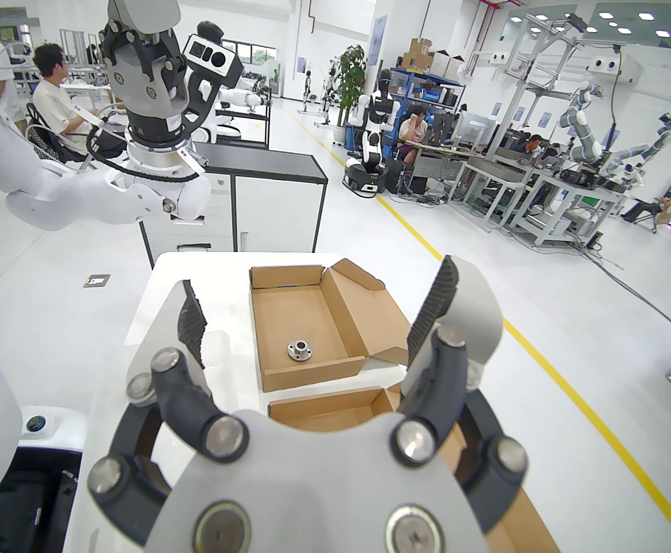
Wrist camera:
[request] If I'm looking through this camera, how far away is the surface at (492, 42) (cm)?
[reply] The depth is 488.2 centimetres.
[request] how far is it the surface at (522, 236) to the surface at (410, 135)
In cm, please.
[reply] Straight line: 216.6 centimetres.
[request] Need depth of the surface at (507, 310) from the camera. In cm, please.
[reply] 203.3 centimetres, roughly.
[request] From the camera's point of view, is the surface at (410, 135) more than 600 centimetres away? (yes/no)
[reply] no
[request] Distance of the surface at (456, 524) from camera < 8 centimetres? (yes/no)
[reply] yes
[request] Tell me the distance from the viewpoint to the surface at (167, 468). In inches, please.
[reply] 14.6 inches or so.
